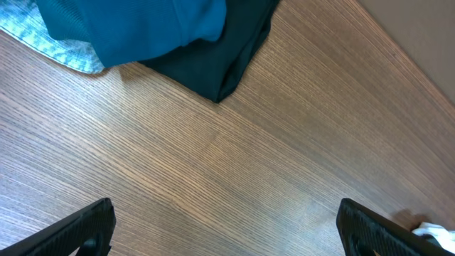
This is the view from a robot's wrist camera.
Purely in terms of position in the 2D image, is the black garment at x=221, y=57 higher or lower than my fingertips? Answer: higher
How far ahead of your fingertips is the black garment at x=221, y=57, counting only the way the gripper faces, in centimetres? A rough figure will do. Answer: 17
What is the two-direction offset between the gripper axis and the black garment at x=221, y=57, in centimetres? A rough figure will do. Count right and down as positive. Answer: (-1, -3)
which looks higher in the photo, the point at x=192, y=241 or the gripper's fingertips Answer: the gripper's fingertips
